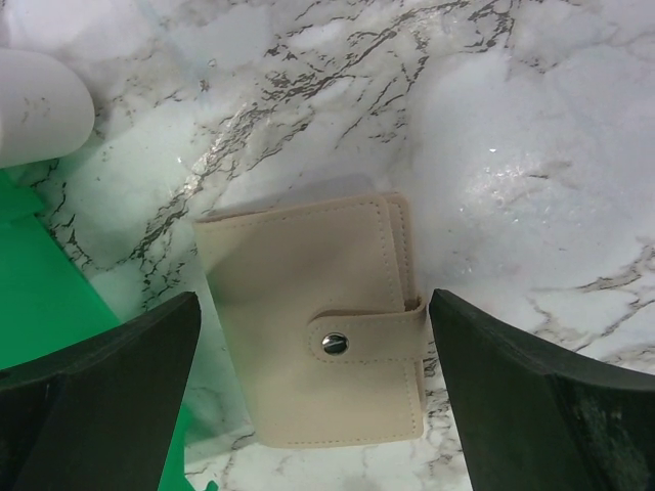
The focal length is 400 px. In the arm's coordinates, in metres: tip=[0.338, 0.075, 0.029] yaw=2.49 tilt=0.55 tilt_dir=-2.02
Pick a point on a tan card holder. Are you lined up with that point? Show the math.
Tan card holder: at (321, 309)
Where the gripper would land: (313, 300)
Gap right in the image ~ 0.003 m
Gap up in the image ~ -0.003 m
Image right, in the arm's axes = (cos(yaw), sin(yaw)) = (cos(2.49), sin(2.49)) = (-0.795, 0.606)
Image up, in the arm's axes = (-sin(yaw), cos(yaw)) = (-0.606, -0.795)
Move = gap right * image right + gap up * image up = 0.003 * (-0.795, 0.606) + (-0.003) * (-0.606, -0.795) = (-0.001, 0.004) m
Goal = tip + move = (0.338, 0.075) + (-0.001, 0.004) = (0.337, 0.079) m
Distance to move = sqrt((-0.001)**2 + 0.004**2) = 0.004 m
Lined up (within 0.02 m)? 0.004 < 0.02, so yes
